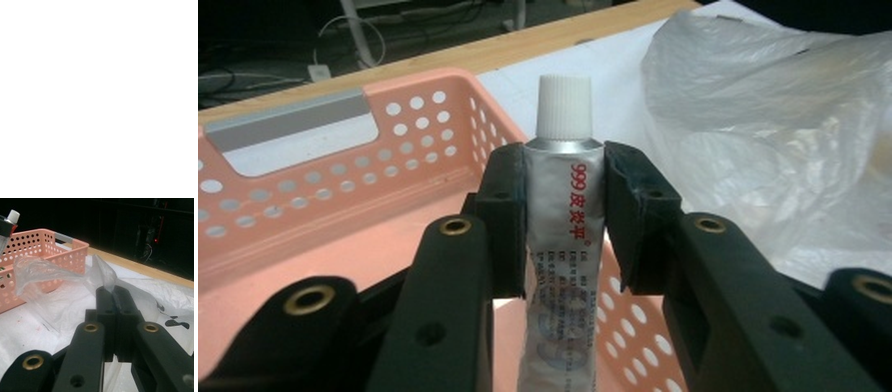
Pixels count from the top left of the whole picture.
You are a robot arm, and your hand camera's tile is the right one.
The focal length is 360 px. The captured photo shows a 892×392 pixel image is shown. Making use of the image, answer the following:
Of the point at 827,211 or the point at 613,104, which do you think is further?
the point at 613,104

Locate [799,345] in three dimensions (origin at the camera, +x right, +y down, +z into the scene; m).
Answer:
(0.035, 0.020, 0.048)

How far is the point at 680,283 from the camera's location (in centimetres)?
7.4

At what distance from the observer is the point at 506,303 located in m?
0.218

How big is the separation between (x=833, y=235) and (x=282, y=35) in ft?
5.831

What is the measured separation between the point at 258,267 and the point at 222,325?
3.6 cm

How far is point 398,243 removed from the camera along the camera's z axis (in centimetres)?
24.0

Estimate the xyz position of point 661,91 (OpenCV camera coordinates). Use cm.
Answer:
(12.1, -10.8, 36.7)

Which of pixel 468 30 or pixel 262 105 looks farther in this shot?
pixel 468 30

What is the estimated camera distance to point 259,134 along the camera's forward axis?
0.647 ft

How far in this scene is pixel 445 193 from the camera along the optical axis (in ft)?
0.883

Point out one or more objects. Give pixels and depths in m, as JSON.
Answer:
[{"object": "tube", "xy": [567, 203], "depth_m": 0.097}]

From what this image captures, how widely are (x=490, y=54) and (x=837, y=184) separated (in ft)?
1.240

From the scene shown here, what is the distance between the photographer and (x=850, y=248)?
0.851ft

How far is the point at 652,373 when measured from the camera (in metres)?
0.158

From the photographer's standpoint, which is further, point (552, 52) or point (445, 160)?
point (552, 52)

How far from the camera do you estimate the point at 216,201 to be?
0.204 m

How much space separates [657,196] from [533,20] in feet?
6.679
